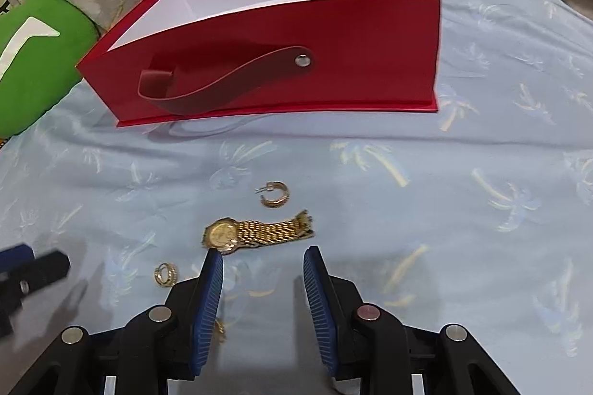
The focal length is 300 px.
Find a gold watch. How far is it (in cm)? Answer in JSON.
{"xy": [257, 234], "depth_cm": 16.5}
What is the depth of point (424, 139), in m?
0.179
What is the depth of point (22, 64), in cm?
41.1
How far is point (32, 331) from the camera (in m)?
0.159
